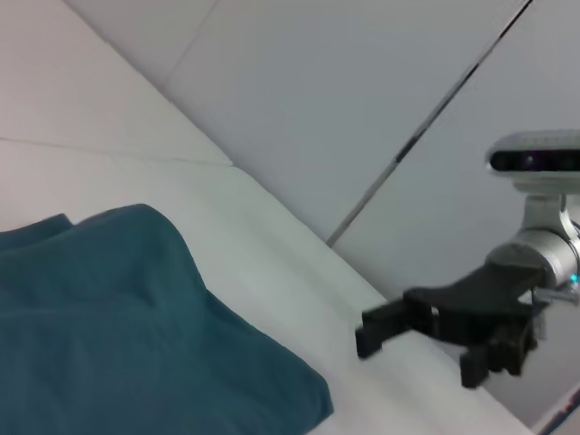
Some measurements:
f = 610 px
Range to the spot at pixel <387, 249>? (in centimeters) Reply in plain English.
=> The camera is 88.6 cm from the spot at pixel <387, 249>.
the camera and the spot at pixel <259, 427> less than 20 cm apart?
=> no
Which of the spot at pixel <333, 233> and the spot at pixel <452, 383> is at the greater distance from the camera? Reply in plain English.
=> My answer is the spot at pixel <333, 233>.
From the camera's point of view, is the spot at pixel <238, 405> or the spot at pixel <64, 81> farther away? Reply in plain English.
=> The spot at pixel <64, 81>, by depth.
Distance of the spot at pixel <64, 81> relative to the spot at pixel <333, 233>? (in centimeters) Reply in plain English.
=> roughly 42.0 cm
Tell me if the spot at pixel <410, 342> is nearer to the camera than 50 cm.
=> no
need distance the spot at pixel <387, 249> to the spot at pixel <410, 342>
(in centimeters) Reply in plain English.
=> roughly 15.1 cm
